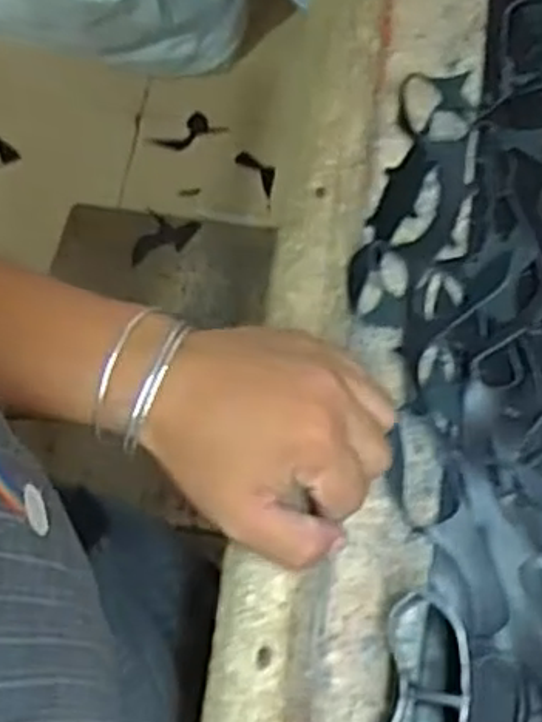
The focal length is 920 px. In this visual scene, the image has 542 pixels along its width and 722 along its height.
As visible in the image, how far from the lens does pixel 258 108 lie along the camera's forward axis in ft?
5.292

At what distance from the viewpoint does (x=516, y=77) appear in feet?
1.721

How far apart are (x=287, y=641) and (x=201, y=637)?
0.716ft

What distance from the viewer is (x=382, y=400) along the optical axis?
41.8 cm

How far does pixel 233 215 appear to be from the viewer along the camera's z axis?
1.579 metres

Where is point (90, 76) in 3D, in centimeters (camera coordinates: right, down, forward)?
(-35.4, -56.9, 187.6)

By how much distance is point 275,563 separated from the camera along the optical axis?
1.348 feet

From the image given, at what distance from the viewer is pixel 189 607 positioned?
0.612 meters

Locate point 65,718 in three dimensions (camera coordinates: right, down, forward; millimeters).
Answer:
(-58, 102, 278)

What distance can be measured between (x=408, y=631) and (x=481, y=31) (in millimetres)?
350

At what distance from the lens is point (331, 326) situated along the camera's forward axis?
0.457 m

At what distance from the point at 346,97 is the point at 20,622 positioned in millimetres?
321

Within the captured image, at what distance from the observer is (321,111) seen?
482 millimetres

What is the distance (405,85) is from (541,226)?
0.115 metres

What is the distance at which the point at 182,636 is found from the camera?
605 mm

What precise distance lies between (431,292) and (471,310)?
0.088 ft

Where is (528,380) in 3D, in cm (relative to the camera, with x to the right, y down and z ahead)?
(13.4, 1.0, 46.6)

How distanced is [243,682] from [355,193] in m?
0.248
